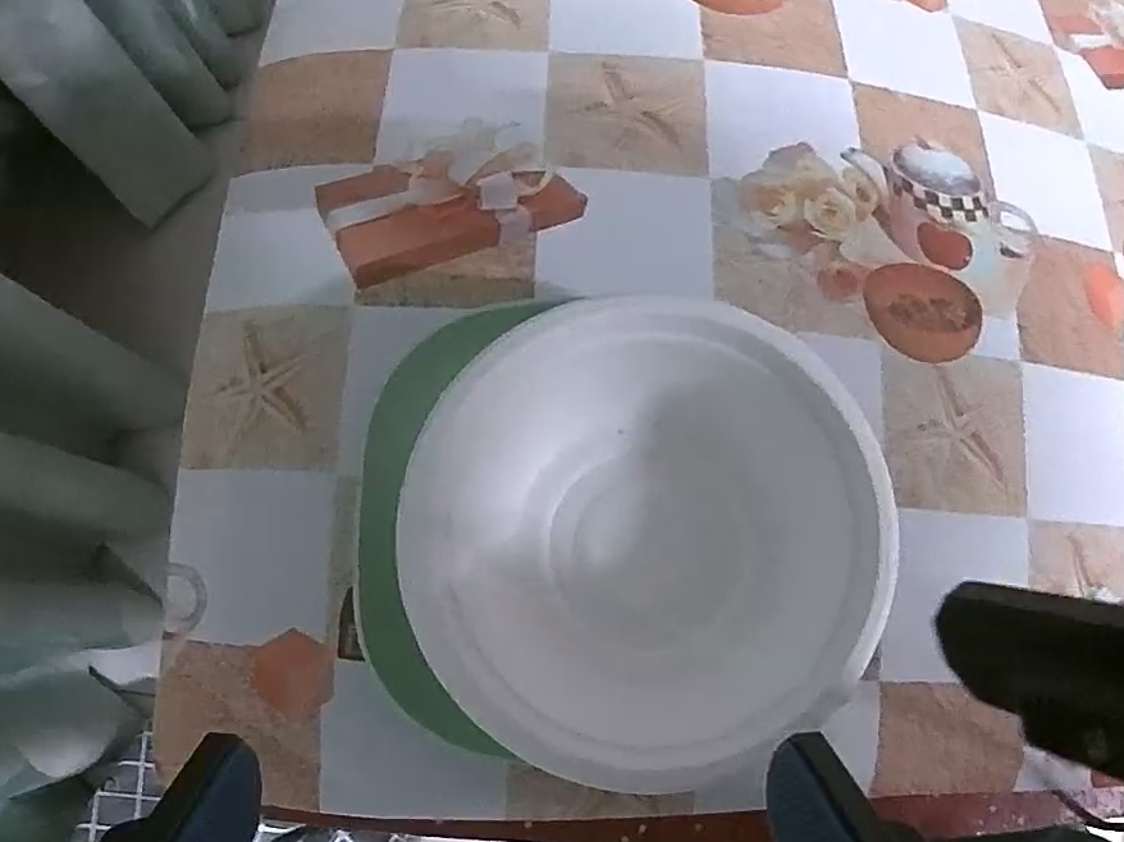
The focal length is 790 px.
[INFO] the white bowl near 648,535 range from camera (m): 0.209
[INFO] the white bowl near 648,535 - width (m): 0.114
